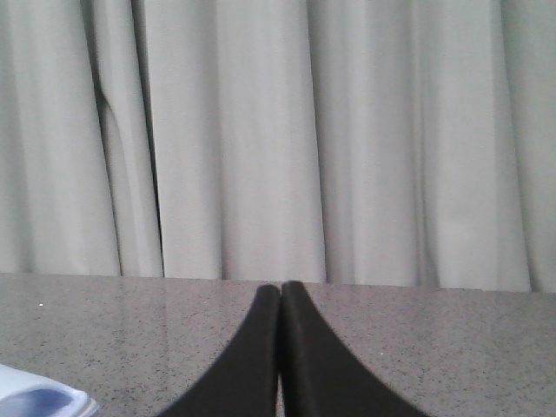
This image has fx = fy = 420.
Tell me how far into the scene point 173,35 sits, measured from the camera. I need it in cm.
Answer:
62.8 cm
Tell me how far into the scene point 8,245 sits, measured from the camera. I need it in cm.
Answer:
73.6 cm
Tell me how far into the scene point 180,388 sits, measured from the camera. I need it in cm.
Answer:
39.8 cm
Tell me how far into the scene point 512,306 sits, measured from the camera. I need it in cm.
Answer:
56.0 cm
